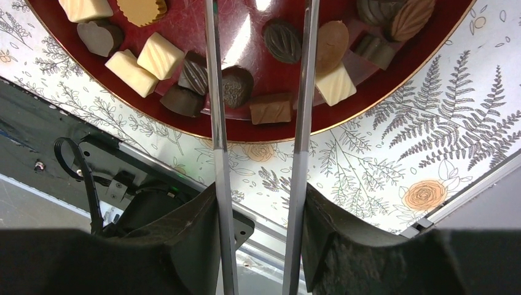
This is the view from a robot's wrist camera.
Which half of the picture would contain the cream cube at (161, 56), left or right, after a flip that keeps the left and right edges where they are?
left
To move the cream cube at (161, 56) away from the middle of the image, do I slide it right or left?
left
